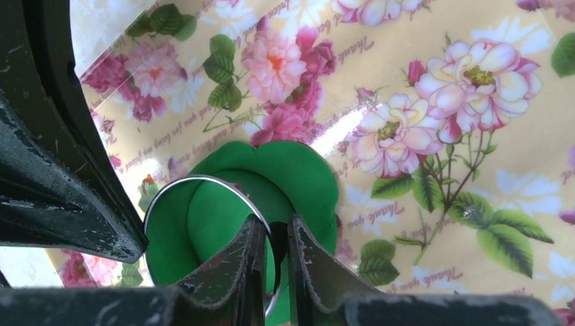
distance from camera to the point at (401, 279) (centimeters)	15.2
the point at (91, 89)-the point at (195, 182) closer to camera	point at (195, 182)
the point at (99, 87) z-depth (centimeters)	19.8
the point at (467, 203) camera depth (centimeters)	13.8
